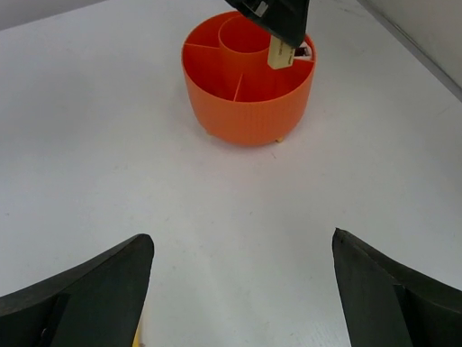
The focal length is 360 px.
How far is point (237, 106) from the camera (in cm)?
36.1
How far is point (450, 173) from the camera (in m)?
0.430
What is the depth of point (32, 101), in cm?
47.8
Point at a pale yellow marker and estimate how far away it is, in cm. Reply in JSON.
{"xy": [282, 54], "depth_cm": 32.9}
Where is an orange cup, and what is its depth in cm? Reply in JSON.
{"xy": [267, 108], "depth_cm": 36.5}
